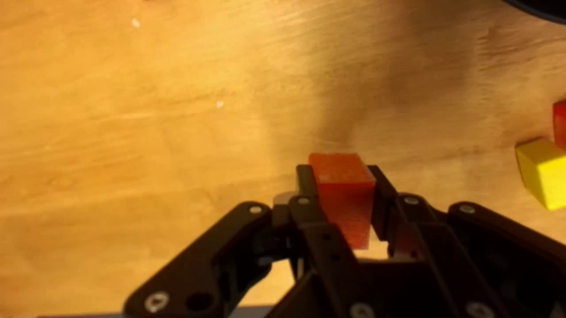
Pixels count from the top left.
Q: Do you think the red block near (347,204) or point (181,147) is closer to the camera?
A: red block near (347,204)
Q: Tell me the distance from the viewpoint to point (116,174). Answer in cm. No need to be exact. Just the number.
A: 28
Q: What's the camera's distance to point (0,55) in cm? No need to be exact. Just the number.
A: 25
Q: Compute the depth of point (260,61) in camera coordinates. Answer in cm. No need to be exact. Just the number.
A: 22
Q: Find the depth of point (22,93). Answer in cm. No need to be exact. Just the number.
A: 26
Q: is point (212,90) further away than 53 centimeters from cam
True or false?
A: false
